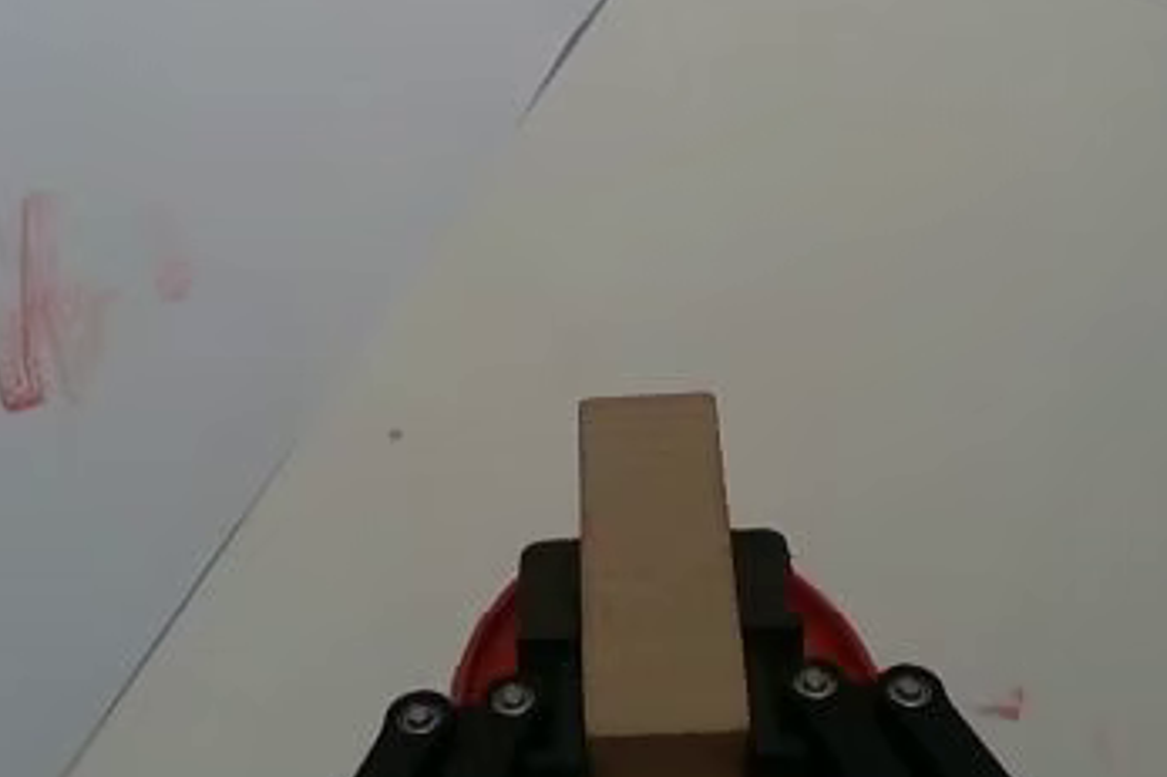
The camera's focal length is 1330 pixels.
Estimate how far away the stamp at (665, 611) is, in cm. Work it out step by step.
Physical size ≈ 1.7 cm
Edges: (584, 617), (739, 606)
Size in pixels = sqrt((739 - 584)^2 + (617 - 606)^2) = 155 px
Distance from the camera = focal length * physical size / size in pixels = 1330 * 1.7 / 155 = 14.6 cm
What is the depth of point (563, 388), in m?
0.233
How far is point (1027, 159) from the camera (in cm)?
29.2
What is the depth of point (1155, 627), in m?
0.226
